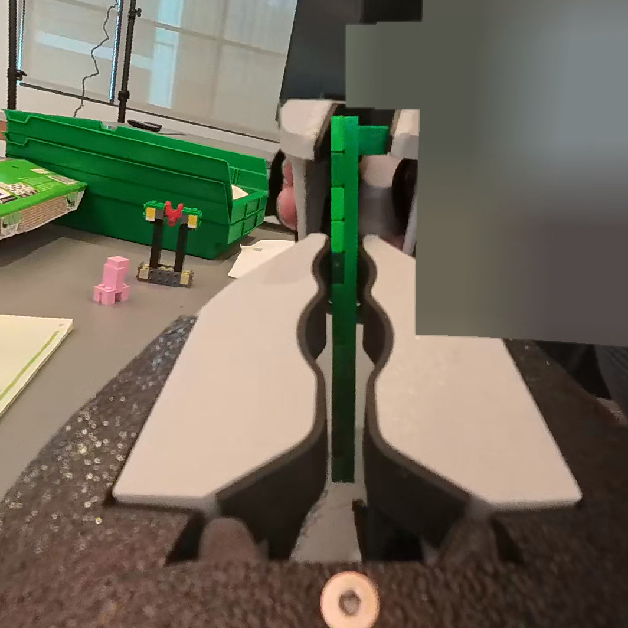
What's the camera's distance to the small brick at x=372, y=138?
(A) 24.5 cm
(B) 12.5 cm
(B)

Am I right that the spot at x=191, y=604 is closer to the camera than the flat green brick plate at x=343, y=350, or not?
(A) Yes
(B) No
(A)

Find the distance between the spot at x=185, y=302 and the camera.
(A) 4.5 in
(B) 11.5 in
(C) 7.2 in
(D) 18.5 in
(D)

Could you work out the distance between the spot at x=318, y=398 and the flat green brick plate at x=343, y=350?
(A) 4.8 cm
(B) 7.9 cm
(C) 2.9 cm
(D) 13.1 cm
(A)

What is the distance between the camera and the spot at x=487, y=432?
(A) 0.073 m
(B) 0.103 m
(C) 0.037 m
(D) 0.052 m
(A)

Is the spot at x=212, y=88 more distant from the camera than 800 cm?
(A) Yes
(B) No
(B)

